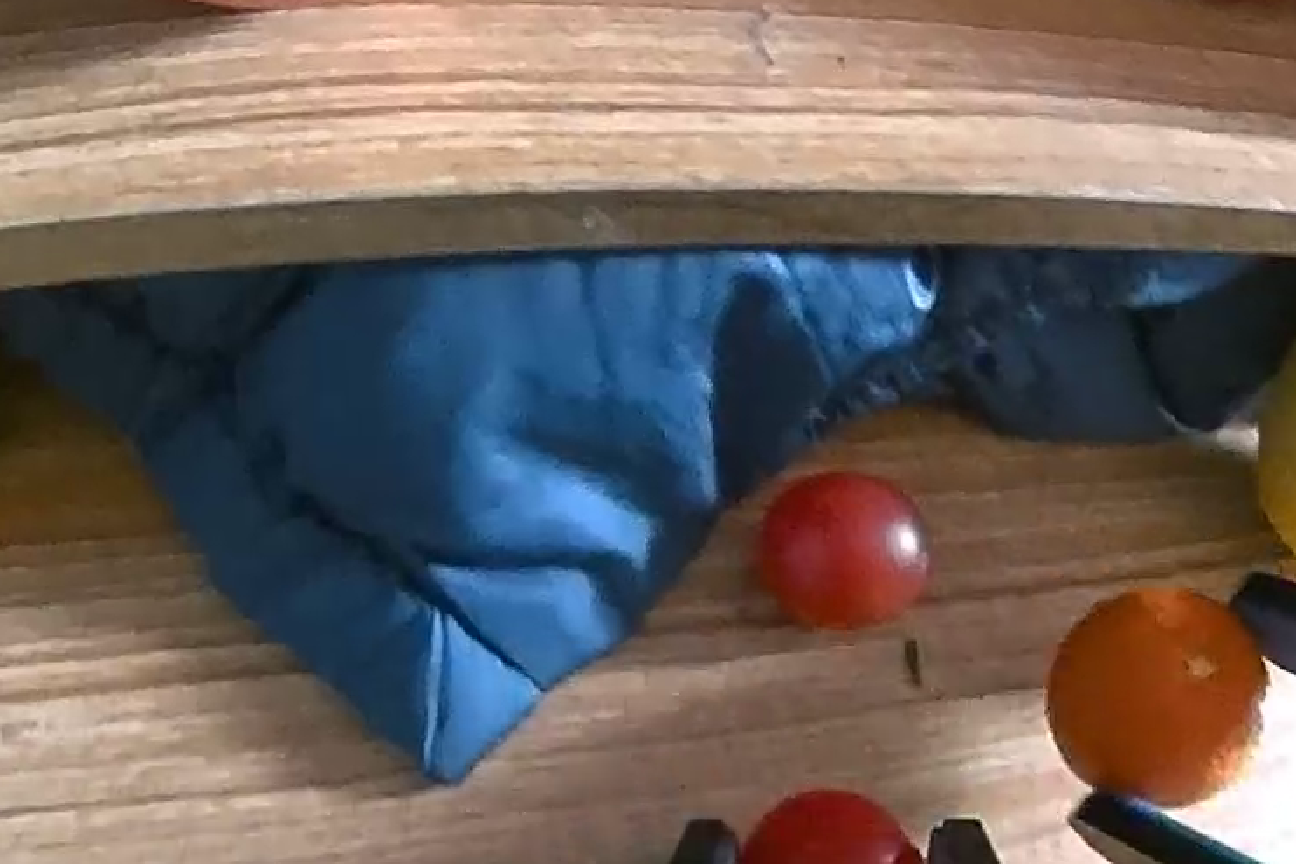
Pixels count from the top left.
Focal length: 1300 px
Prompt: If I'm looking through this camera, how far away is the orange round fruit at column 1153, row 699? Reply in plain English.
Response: The z-distance from the camera to the orange round fruit at column 1153, row 699 is 16.8 cm.

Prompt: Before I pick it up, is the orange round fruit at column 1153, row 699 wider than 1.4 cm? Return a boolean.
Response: true

